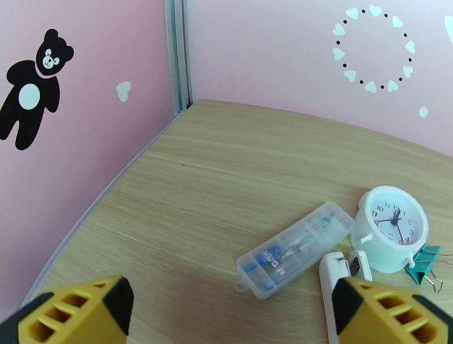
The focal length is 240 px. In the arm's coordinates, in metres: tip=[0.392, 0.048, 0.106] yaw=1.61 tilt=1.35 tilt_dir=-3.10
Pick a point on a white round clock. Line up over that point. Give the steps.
White round clock: at (393, 226)
Where the gripper would land: (235, 336)
Error right in the picture ≈ 0.159 m
Error up in the picture ≈ 0.077 m
Picture right, in the arm's axes = (cos(yaw), sin(yaw)) = (cos(1.61), sin(1.61)) = (-0.039, 0.999)
Picture up, in the arm's axes = (-sin(yaw), cos(yaw)) = (-0.999, -0.039)
Move = error right × picture right + error up × picture up = 0.159 × (-0.039, 0.999) + 0.077 × (-0.999, -0.039) = (-0.083, 0.156) m
Target = tip + move = (0.392, 0.048) + (-0.083, 0.156) = (0.309, 0.204) m
Length of the move = √((-0.083)² + 0.156²) = 0.177 m
Already lined up (within 0.02 m)? 0.177 ≥ 0.02, so no
